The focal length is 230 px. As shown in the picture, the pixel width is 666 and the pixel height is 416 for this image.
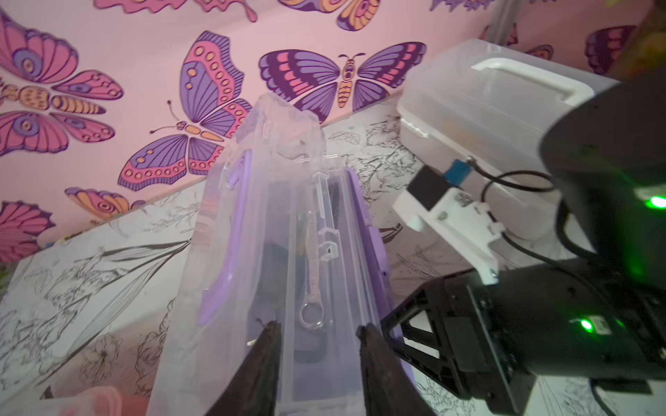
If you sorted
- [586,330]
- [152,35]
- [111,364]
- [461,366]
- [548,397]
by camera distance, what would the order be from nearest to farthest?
[586,330] → [461,366] → [548,397] → [111,364] → [152,35]

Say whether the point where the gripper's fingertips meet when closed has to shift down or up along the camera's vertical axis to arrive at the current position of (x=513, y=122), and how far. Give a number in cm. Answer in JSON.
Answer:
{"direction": "up", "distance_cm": 13.4}

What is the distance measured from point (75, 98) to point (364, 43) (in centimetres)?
50.4

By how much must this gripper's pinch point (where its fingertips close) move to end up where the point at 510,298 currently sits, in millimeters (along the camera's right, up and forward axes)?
(111, -2, 42)

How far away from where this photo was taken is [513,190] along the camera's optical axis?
0.272 meters

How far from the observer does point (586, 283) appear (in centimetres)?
11.8

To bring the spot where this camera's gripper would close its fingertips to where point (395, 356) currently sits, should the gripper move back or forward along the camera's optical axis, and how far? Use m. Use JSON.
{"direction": "back", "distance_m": 0.018}

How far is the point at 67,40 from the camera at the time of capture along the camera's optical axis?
1.046 feet

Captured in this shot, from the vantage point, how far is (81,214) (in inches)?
18.17

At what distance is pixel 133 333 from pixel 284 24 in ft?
1.665

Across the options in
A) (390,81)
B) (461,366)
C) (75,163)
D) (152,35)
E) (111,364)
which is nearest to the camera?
(461,366)

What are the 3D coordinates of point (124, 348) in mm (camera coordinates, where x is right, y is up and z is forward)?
(-265, -182, 312)

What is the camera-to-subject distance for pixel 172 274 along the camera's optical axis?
0.366 m

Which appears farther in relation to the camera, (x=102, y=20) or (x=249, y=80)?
(x=249, y=80)

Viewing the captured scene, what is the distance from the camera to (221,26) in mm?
374

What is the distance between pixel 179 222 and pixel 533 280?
483mm

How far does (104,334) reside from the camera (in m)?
0.328

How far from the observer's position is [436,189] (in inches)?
7.35

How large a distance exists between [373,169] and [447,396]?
12.06 inches

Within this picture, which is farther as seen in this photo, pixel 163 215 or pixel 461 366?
pixel 163 215

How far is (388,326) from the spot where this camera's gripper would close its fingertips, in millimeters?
125

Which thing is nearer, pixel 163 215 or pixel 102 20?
pixel 102 20

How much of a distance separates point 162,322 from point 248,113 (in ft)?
1.179

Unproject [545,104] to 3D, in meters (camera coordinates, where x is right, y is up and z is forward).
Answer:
(0.247, 0.103, 0.257)

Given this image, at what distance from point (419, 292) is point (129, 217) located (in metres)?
0.535

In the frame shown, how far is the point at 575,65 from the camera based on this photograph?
456mm

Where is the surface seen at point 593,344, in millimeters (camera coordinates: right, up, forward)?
(131, -63, 112)
